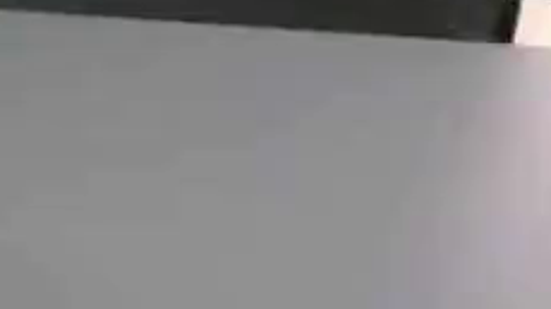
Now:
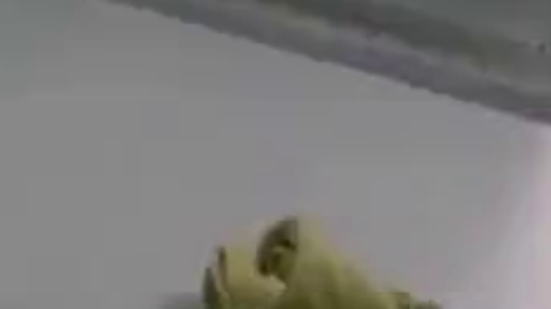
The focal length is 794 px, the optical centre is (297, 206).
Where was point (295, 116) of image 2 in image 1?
[361, 181]
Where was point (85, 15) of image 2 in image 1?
out of view
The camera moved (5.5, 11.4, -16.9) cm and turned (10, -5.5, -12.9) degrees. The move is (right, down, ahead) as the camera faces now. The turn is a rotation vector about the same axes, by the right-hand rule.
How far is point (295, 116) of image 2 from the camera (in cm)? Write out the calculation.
Match in image 1: (361, 181)
Lens distortion: small
Corrected for the turn = (361, 181) rotated by (-10, 5.5, 12.9) degrees = (428, 344)
Disparity in y = 344 - 116 = 228 px
Pixels from centre = 344 - 206 = 138 px
Depth = (focal length × move down - pixels from centre × move ahead) / disparity = (794 × 11.4 - 138 × (-16.9)) / 228 = (9051.6 - (-2332.2)) / 228 = 11383.8 / 228 = 49.9 cm
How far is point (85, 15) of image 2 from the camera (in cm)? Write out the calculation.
Match in image 1: out of view, so can't triangulate
Estimated depth ≈ 60.3 cm
